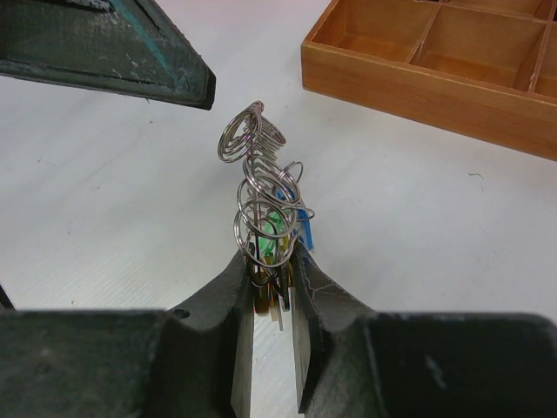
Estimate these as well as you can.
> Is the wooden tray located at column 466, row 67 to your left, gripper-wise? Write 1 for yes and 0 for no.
0
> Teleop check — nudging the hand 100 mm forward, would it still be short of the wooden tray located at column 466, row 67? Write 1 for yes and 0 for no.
1
